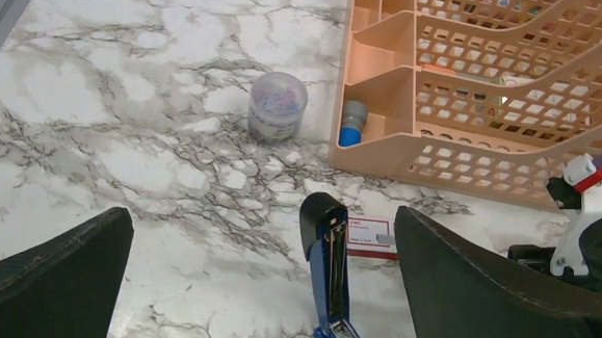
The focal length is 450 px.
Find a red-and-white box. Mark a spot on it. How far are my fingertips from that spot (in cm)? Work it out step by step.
Where the fingertips would meet: at (261, 217), depth ≈ 14.9 cm
Red-and-white box: at (369, 237), depth ≈ 43.7 cm
Forward = object depth − fingertip depth = 43.7 − 14.9 = 28.8 cm
Right of the fingertips ≈ 9.0 cm
Down from the fingertips ≈ 5.6 cm
Total distance = √(forward² + right² + down²) = √(28.8² + 9.0² + 5.6²) = 30.7 cm
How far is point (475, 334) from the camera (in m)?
0.090
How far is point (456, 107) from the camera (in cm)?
50.2
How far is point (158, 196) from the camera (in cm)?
44.4
